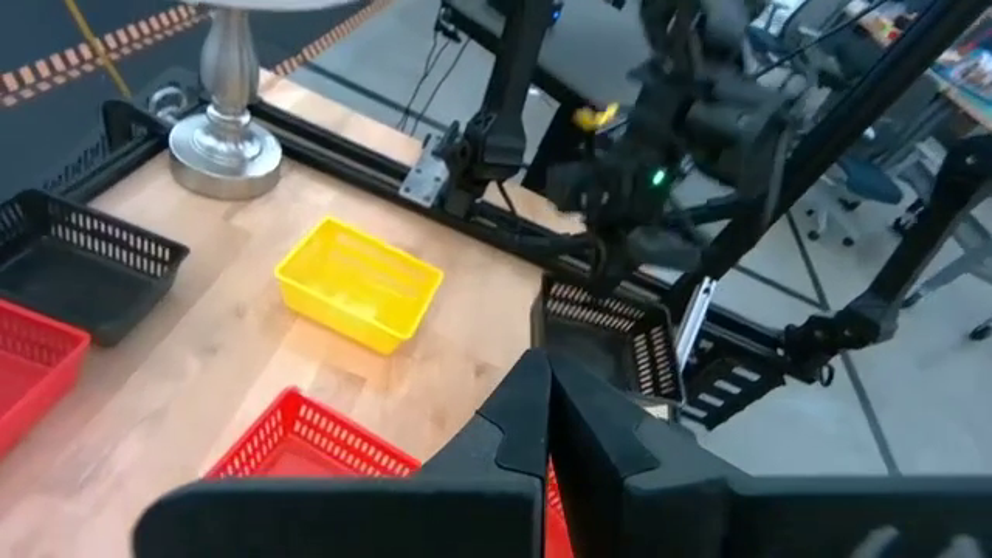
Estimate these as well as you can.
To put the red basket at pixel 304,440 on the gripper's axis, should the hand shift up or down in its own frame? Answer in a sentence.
To aim directly at the red basket at pixel 304,440, the end effector must shift, in its own frame, down.
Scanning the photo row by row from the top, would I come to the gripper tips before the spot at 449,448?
Yes.
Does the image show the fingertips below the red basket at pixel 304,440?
No.
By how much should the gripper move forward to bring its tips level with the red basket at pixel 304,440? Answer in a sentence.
Along the gripper's pointing direction, the red basket at pixel 304,440 lies ahead of the fingertips by 282 mm.
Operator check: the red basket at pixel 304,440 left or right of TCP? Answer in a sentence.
Aligning the TCP with the red basket at pixel 304,440 requires a shift to the left.
